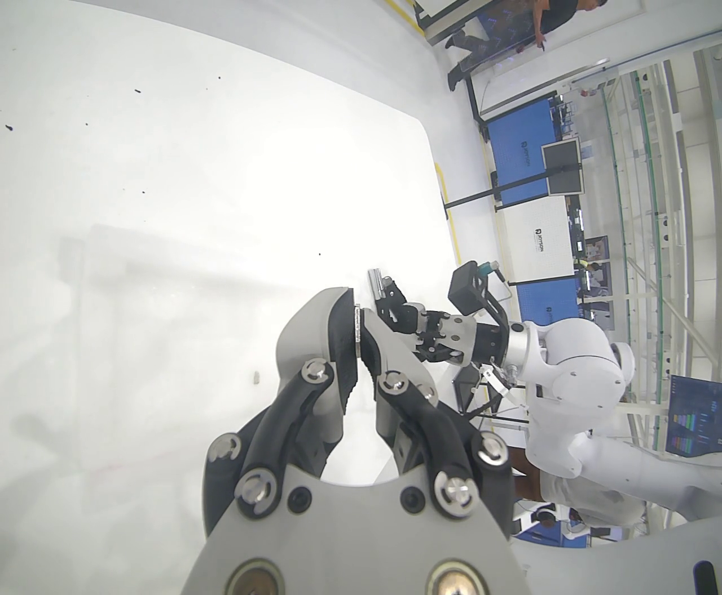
[request] Tell me how far into the scene the key at (x=356, y=334) sits, measured from the camera. Give it in metres. Roughly is fine. Reply in plain English.
[reply] It's roughly 0.12 metres from the lens.
[request] What's the camera's distance to the blue panel at (x=520, y=152)? Give it in metres. Roughly is fine. Reply in plain English.
[reply] Estimated at 3.50 metres.
[request] I want to know how far the white panel at (x=535, y=242) is from the camera. Give it in metres. Roughly is fine. Reply in plain English.
[reply] Depth: 3.70 metres.
[request] Distance of point (x=416, y=123) from the lens? Give it in metres. Roughly is fine. Reply in plain English.
[reply] 0.64 metres from the camera.
[request] Of point (x=406, y=441) and point (x=645, y=378), which has the smaller depth? Reply in plain English.
[reply] Point (x=406, y=441) is the nearer one.
[request] Estimate how far from the lens point (x=453, y=473) is. Give it in metres. Roughly is fine. Reply in plain English.
[reply] That's 0.06 metres.
